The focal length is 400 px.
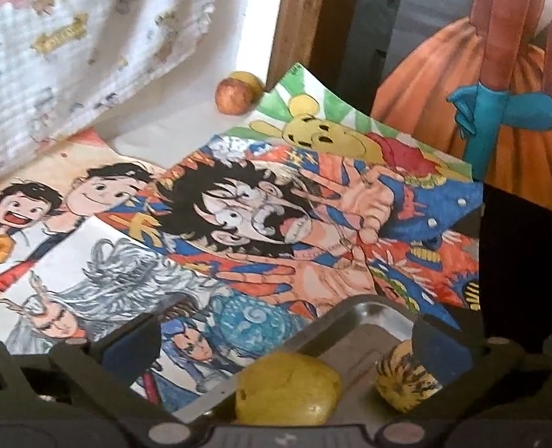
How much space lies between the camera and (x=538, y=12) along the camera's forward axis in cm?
61.6

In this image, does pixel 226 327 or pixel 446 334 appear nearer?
pixel 446 334

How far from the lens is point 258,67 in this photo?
0.723 m

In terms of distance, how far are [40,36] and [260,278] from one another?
31.9cm

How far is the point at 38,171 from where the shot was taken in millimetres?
400

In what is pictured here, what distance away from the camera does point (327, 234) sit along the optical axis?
0.417 m

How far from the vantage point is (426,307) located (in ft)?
1.111

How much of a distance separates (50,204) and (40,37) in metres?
0.173

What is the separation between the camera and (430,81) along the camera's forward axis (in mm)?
801

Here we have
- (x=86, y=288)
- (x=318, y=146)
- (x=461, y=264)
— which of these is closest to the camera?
(x=86, y=288)

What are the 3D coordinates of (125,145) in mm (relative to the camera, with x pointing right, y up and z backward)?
(-203, 105, -503)

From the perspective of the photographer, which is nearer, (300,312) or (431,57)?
(300,312)

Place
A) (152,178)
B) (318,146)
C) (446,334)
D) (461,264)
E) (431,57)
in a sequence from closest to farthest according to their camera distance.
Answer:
(446,334) < (461,264) < (152,178) < (318,146) < (431,57)

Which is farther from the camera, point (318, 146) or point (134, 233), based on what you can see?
point (318, 146)

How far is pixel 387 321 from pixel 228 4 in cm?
58.8

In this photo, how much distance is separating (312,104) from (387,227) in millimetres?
339

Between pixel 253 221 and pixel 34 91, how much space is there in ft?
0.886

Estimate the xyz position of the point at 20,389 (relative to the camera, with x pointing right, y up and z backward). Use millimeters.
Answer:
(-53, -34, -66)

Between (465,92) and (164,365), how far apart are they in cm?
81.5

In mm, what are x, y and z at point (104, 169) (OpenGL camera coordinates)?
(-206, 65, -445)

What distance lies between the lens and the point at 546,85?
2.240ft

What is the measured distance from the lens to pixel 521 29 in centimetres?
65.4

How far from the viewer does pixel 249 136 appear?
1.932 ft
